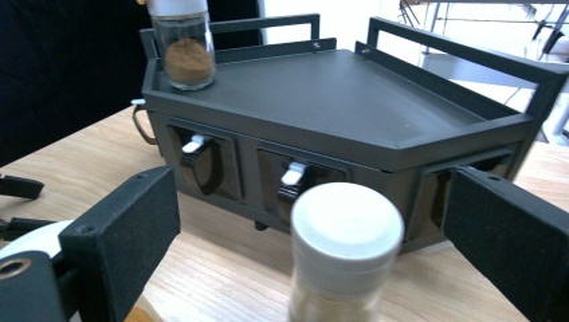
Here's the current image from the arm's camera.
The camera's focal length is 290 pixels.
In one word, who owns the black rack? Unknown
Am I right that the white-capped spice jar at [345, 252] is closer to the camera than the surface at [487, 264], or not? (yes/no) No
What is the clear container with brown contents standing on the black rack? It is a jar holding a brown powder.
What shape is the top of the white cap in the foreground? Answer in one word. Round
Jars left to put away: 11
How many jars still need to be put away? 11 jars
